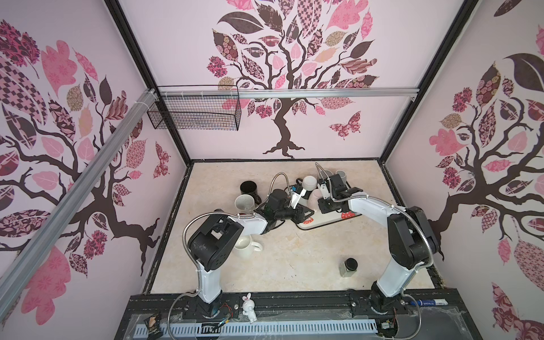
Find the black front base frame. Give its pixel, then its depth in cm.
(419, 314), 73.0 cm
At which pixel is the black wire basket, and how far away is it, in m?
(185, 107), 0.962 m
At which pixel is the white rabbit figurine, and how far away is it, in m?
(248, 303), 0.736 m
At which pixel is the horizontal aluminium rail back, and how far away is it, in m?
(278, 93), 0.945 m
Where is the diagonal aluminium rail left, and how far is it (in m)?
(149, 97), 0.845 m
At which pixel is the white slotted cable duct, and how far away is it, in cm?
(365, 326), 72.1 cm
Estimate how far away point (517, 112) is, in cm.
58.1
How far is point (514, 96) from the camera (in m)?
0.60
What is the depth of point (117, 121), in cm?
72.0
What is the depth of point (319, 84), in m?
0.94
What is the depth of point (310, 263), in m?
0.86
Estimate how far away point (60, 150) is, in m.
0.53
